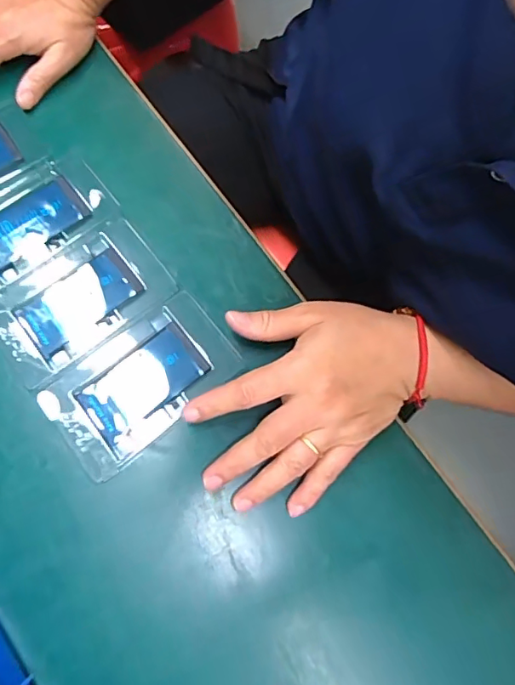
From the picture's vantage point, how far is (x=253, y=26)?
85.3cm

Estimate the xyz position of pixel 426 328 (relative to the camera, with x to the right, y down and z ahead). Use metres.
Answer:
(0.107, -0.016, 0.355)

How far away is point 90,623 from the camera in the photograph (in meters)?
0.327

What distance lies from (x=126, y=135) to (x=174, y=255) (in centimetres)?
11.8

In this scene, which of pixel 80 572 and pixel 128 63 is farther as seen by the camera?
pixel 128 63

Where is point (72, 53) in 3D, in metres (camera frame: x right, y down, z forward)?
(-0.161, -0.254, 0.397)

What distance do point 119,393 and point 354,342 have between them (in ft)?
0.530

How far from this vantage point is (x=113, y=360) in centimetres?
35.9

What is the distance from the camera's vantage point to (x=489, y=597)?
360 millimetres

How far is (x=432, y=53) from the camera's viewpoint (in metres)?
0.219

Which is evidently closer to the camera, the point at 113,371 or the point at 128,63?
the point at 113,371

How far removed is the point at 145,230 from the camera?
383mm

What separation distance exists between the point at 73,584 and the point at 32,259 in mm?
221

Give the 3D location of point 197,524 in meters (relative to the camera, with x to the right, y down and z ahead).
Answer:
(-0.042, 0.110, 0.346)

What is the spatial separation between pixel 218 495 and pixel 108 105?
32.5 cm

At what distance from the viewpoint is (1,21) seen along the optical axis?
373mm

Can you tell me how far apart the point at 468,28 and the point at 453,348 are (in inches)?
7.84

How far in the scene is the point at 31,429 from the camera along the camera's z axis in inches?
13.53

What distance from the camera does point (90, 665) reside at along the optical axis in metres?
0.327

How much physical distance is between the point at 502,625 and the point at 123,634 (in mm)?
229
